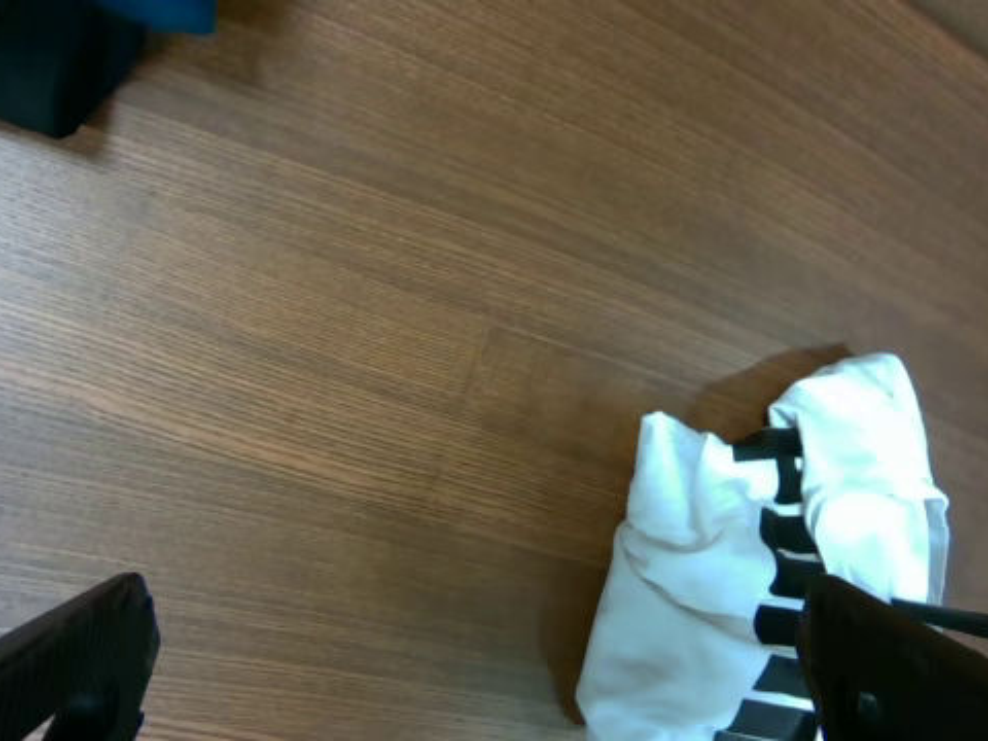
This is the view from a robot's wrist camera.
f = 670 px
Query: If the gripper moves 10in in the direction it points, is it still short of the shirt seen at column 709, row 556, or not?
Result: No.
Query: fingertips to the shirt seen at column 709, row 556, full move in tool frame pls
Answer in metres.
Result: Right 0.111m, down 0.153m, forward 0.183m.
